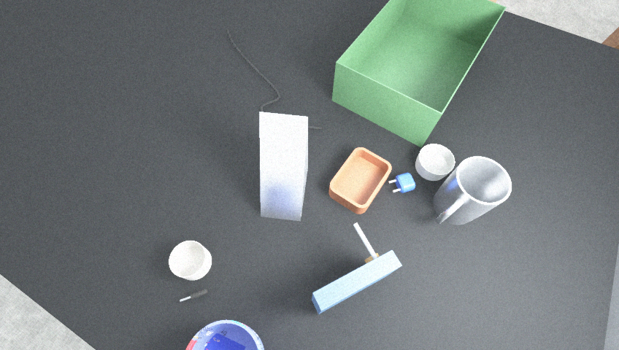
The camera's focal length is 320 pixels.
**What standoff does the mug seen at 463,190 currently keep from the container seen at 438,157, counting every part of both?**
1.2 centimetres

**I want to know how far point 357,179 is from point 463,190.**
18.6 centimetres

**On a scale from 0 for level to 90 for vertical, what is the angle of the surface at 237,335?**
0 deg

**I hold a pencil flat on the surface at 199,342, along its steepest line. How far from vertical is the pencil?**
3 deg

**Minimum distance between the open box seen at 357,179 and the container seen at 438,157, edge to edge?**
5.5 centimetres

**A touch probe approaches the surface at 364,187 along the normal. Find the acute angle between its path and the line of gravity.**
0 deg

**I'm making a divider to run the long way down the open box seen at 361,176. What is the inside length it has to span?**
9.8 centimetres

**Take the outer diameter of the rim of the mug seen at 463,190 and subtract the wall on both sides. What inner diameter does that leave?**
7.5 centimetres

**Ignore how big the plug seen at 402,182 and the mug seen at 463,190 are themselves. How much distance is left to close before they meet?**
3.8 centimetres

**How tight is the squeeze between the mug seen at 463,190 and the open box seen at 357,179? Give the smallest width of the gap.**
8.9 centimetres

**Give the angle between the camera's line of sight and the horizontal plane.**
64 deg

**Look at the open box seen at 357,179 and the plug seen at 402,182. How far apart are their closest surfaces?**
0.5 centimetres

